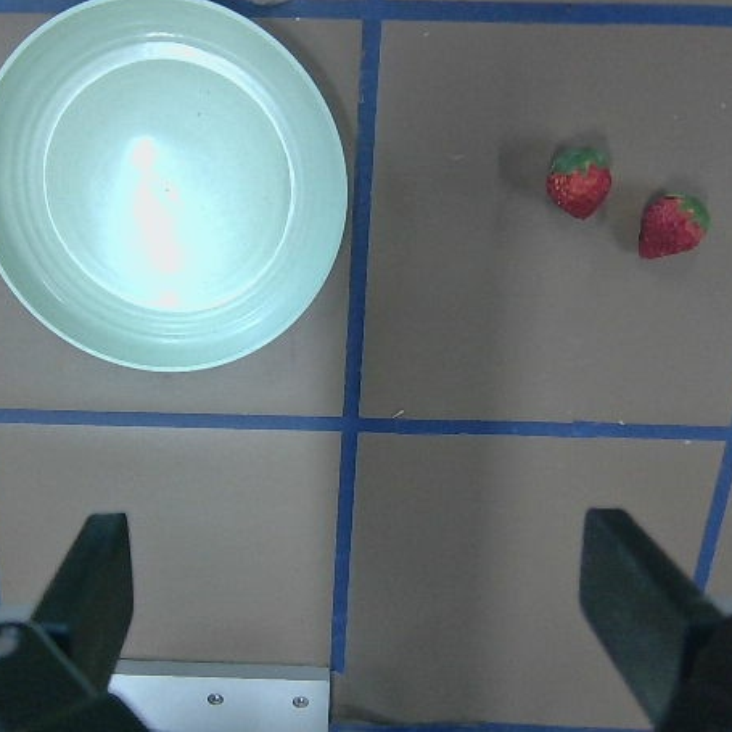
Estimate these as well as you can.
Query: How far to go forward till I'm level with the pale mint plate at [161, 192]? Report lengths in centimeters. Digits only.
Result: 27.3
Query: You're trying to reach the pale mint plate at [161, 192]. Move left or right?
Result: left
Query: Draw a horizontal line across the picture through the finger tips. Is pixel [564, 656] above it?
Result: no
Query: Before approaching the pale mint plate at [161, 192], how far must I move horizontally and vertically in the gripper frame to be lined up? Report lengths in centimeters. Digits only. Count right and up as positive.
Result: -9.4, 6.7
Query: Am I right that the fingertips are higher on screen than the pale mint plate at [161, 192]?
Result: no
